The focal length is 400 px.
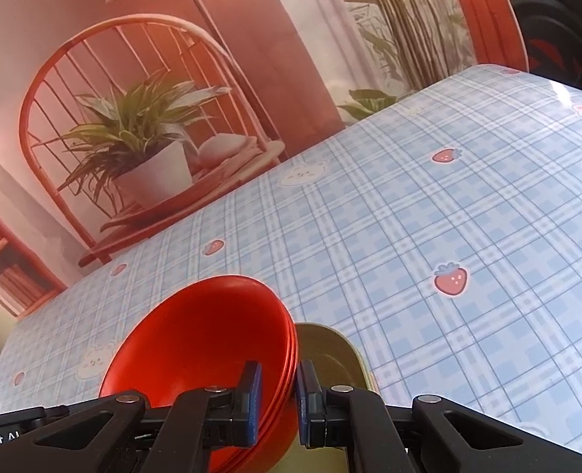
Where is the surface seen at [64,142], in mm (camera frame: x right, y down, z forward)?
(-385, -170, 600)

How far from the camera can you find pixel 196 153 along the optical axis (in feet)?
2.182

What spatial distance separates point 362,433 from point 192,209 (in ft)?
2.205

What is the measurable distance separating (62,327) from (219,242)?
0.900 feet

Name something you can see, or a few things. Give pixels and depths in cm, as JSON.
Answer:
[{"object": "blue checked cloth", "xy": [512, 277], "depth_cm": 24.2}, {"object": "gold-olive plate", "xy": [334, 358], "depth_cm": 20.5}]

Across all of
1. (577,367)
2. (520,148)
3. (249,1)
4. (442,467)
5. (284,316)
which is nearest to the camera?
(442,467)

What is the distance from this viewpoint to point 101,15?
50.0 centimetres

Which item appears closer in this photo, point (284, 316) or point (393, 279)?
point (284, 316)

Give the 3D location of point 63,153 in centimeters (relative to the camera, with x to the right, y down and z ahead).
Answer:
(-39.1, -15.4, 61.1)

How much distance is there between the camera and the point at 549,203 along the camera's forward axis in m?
0.268

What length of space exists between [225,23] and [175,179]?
0.282m

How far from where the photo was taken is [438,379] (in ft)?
0.710

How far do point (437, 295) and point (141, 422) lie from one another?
22.7 cm

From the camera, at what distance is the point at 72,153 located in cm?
61.4

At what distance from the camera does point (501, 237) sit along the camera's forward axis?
270mm

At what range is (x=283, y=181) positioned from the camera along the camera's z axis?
19.31 inches

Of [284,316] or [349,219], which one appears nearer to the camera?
[284,316]

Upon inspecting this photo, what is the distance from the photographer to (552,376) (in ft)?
0.592
